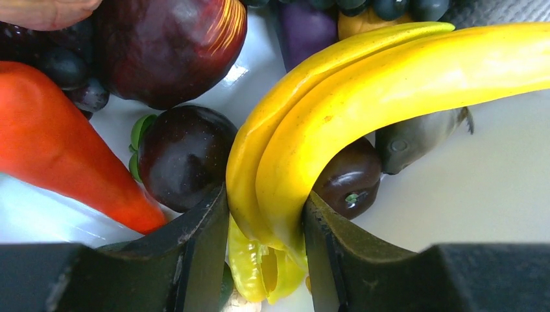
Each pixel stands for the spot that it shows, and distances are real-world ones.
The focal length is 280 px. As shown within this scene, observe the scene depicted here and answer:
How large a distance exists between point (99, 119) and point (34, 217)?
0.273 ft

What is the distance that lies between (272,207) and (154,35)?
0.300ft

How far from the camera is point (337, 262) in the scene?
0.076 metres

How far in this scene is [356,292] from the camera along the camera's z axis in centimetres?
6.0

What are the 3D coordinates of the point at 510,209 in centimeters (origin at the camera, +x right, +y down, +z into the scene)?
(11.3, 2.4, 13.0)

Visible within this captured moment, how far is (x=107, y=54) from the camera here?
0.430ft

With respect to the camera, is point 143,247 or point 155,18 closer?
point 143,247

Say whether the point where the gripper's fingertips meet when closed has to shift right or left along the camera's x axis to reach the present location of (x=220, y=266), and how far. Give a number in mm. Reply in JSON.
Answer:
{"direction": "left", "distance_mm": 21}

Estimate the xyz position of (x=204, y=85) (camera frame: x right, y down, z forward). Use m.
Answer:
(-0.034, -0.038, 0.145)

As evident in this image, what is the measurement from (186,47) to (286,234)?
9.7 cm

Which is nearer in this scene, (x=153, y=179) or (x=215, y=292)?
(x=215, y=292)

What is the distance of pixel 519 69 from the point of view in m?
0.093

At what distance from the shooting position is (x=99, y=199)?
0.149 metres

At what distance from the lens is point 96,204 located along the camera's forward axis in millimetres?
151

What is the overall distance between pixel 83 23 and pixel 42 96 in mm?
41

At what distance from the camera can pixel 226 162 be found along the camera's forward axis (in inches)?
6.16

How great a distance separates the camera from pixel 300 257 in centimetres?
13.8

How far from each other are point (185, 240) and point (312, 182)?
5.7 cm

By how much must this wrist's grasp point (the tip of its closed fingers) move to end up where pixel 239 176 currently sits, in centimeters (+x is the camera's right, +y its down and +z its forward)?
(-1.1, -1.1, -2.6)

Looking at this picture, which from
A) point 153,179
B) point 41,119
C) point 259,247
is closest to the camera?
point 41,119

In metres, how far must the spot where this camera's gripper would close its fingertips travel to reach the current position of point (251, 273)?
0.069

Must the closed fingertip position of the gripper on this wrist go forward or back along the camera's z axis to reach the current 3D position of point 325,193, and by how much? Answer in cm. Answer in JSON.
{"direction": "forward", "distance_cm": 2.0}

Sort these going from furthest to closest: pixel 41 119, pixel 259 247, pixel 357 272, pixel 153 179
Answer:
pixel 259 247 > pixel 153 179 > pixel 41 119 > pixel 357 272

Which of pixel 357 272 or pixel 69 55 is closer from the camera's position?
pixel 357 272

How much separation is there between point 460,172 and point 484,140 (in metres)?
0.023

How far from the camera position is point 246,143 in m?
0.118

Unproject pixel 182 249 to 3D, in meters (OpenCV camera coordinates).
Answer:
(-0.024, 0.024, 0.076)
